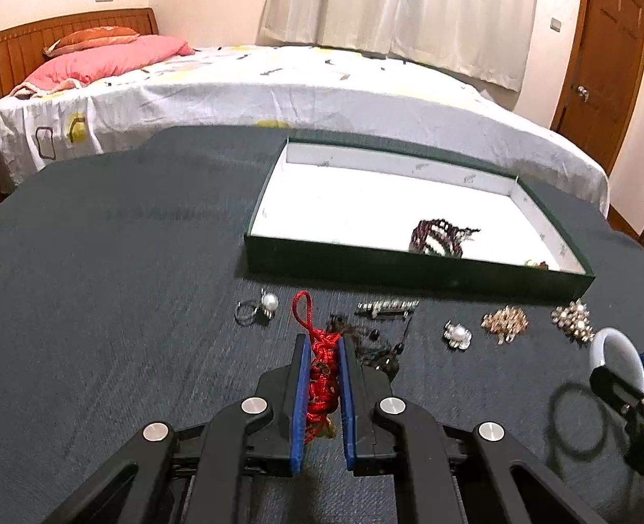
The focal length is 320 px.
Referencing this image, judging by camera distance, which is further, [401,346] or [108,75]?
[108,75]

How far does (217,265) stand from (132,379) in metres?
0.112

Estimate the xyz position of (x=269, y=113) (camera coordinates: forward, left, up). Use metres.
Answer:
(0.582, 0.104, 0.297)

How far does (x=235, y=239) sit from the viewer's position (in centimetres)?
26.8

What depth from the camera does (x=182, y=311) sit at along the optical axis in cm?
20.3

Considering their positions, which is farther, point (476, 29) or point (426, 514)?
point (476, 29)

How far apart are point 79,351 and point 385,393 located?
20.2 centimetres

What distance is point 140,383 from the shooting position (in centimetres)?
15.8

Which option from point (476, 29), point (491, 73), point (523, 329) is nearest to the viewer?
point (523, 329)

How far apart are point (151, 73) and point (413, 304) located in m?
1.033

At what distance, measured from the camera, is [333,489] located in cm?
12.8

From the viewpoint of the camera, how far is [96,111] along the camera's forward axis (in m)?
0.586

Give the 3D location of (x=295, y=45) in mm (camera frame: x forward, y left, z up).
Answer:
(1613, 166, 1322)

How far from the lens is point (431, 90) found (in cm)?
68.3

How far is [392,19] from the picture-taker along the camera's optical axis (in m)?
1.428

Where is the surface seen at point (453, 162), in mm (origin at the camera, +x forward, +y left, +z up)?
(386, -175, 133)

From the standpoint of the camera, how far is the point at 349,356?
0.098 m

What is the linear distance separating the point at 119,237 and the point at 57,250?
0.245 ft

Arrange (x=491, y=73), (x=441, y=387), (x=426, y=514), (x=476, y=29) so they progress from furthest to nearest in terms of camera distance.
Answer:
(x=491, y=73)
(x=476, y=29)
(x=441, y=387)
(x=426, y=514)

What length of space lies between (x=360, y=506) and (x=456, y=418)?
7.8 cm

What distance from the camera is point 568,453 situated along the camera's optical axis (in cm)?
13.4

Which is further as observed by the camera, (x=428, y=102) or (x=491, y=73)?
(x=491, y=73)

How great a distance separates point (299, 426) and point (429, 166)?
38.6 centimetres
